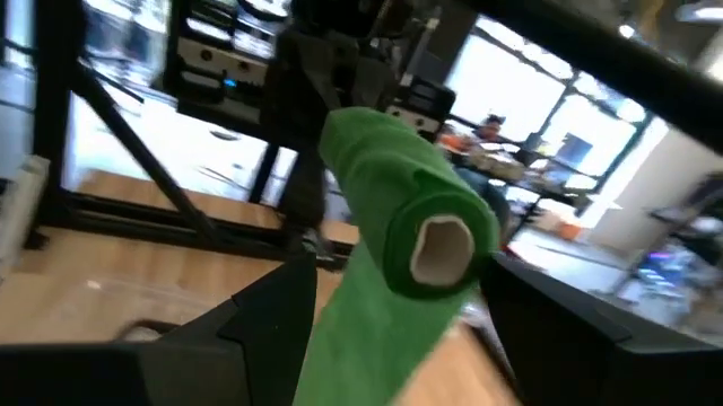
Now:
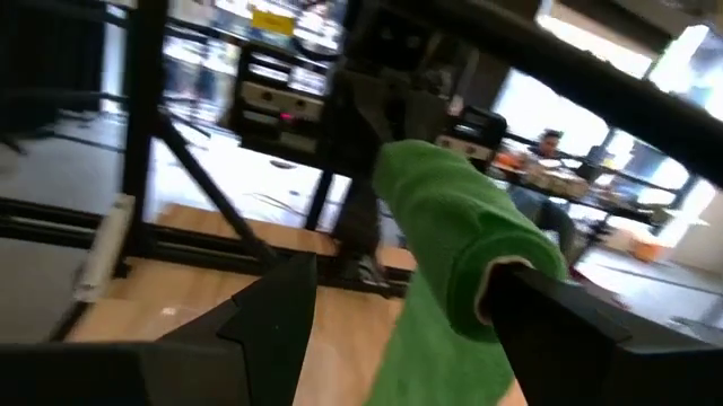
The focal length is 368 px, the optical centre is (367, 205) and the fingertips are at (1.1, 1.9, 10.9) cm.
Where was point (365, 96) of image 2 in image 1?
[313, 60]
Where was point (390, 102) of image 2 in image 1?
[338, 68]
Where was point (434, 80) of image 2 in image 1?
[384, 53]
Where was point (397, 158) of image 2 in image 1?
[342, 124]
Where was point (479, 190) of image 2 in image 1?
[418, 152]
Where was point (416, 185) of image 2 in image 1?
[359, 150]
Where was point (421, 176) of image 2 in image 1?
[365, 141]
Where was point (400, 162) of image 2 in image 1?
[345, 129]
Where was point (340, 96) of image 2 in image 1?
[286, 58]
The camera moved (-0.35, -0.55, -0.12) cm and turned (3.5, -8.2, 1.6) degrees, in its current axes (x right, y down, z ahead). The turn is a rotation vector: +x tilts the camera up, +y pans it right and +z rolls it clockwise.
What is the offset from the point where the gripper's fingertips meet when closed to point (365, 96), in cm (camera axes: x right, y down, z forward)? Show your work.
In image 1: (313, 60)
Lens distortion: small
Corrected for the turn = (313, 60) rotated by (-3.5, 8.2, -1.6) degrees = (363, 88)
Disparity in y = 88 - 96 = -8 px, too small to triangulate
Depth ~ 19.2 cm
Right of the camera = (x - centre x) * depth / focal length = (365 - 367) * 19.2 / 368 = -0.1 cm
Down from the camera = (y - centre y) * depth / focal length = (96 - 205) * 19.2 / 368 = -5.7 cm
Offset = (right, down, depth) - fingertips = (-0.1, -5.7, 19.2) - (1.1, 1.9, 10.9) = (-1.2, -7.6, 8.3) cm
Between the fingers? no
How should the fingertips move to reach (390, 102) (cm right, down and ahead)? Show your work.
In image 1: (338, 68)
Lens distortion: small
Corrected for the turn = (338, 68) rotated by (-3.5, 8.2, -1.6) degrees = (387, 93)
Disparity in y = 93 - 102 = -9 px, too small to triangulate
Depth ~ 19.8 cm
Right of the camera = (x - centre x) * depth / focal length = (390 - 367) * 19.8 / 368 = 1.2 cm
Down from the camera = (y - centre y) * depth / focal length = (102 - 205) * 19.8 / 368 = -5.5 cm
Offset = (right, down, depth) - fingertips = (1.2, -5.5, 19.8) - (1.1, 1.9, 10.9) = (0.1, -7.4, 8.9) cm
Between the fingers? no
